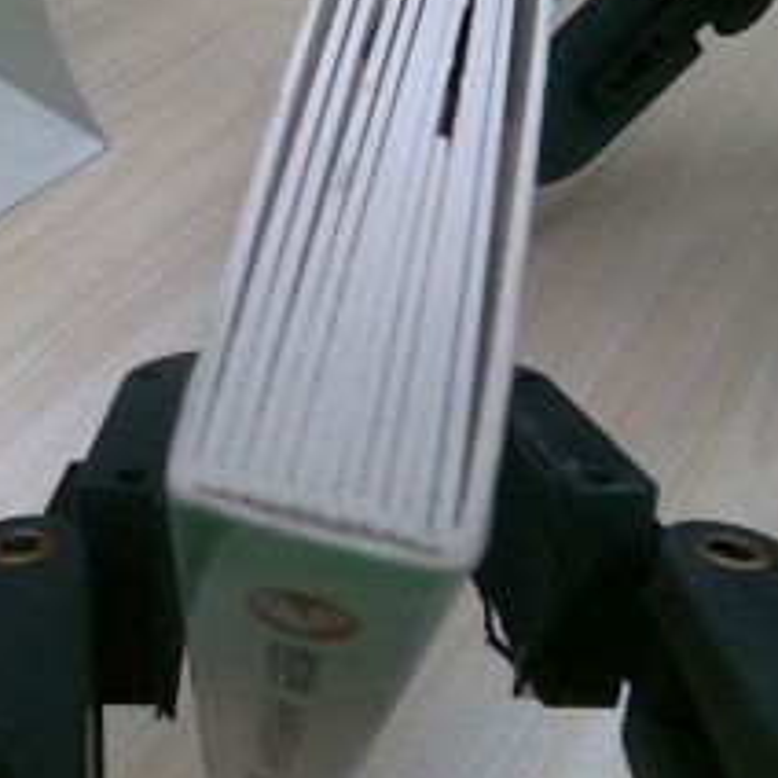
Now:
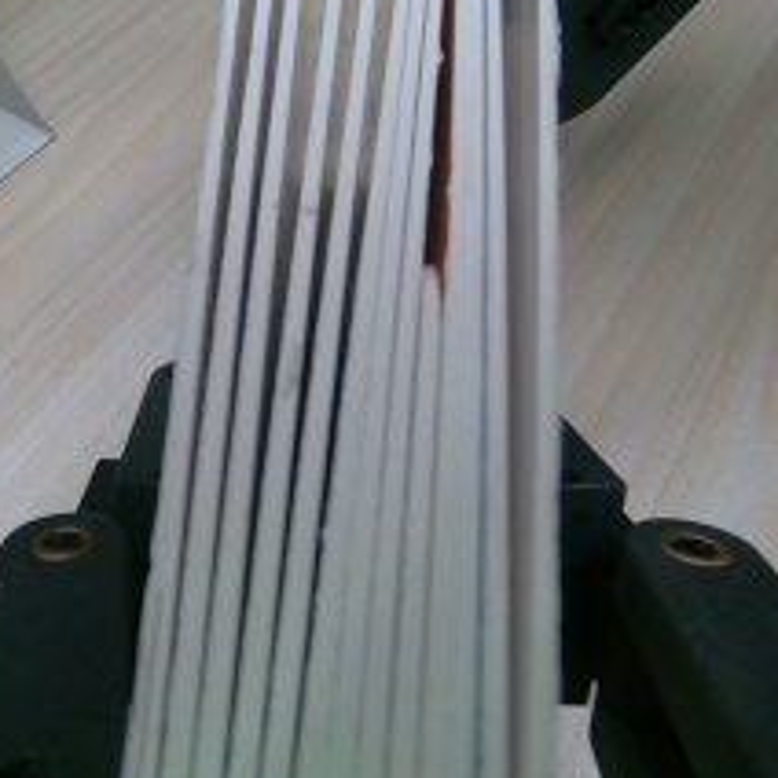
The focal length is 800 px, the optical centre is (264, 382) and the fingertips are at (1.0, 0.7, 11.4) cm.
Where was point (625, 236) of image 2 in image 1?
[634, 280]
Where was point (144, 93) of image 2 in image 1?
[196, 115]
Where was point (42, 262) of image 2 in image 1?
[89, 254]
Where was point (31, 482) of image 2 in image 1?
[67, 447]
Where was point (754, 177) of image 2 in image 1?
[755, 240]
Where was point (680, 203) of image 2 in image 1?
[686, 257]
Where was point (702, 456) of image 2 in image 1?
[699, 481]
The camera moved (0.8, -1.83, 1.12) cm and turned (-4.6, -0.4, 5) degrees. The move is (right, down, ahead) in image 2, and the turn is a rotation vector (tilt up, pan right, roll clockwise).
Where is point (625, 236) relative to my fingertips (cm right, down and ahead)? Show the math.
In image 1: (634, 280)
Lens distortion: small
Without the rotation = (634, 280) rotated by (4.6, 0.4, -5) degrees = (633, 181)
Shift in y = 181 − 236 = -55 px
Pixels from centre = 181 − 382 = -201 px
Depth = (focal length × move down − pixels from centre × move ahead) ÷ shift = (800 × (-1.83) − (-201) × 1.12) ÷ (-55) = (-1464 − (-225.12)) ÷ (-55) = -1238.88 ÷ (-55) = 22.5 cm
Right of the camera = (x − centre x) × depth ÷ focal length = (625 − 264) × 22.5 ÷ 800 = 10.2 cm
Down from the camera = (y − centre y) × depth ÷ focal length = (236 − 382) × 22.5 ÷ 800 = -4.1 cm
From the fingertips = (right, down, depth) − fingertips = (10.2, -4.1, 22.5) − (1.0, 0.7, 11.4) = (9.2, -4.8, 11.1) cm
Between the fingers? no
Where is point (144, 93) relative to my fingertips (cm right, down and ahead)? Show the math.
In image 1: (196, 115)
Lens distortion: small
Without the rotation = (196, 115) rotated by (4.6, 0.4, -5) degrees = (173, 49)
Shift in y = 49 − 93 = -44 px
Pixels from centre = 49 − 382 = -333 px
Depth = (focal length × move down − pixels from centre × move ahead) ÷ shift = (800 × (-1.83) − (-333) × 1.12) ÷ (-44) = (-1464 − (-372.96)) ÷ (-44) = -1091.04 ÷ (-44) = 24.8 cm
Right of the camera = (x − centre x) × depth ÷ focal length = (144 − 264) × 24.8 ÷ 800 = -3.7 cm
Down from the camera = (y − centre y) × depth ÷ focal length = (93 − 382) × 24.8 ÷ 800 = -9.0 cm
From the fingertips = (right, down, depth) − fingertips = (-3.7, -9.0, 24.8) − (1.0, 0.7, 11.4) = (-4.7, -9.7, 13.4) cm
Between the fingers? no
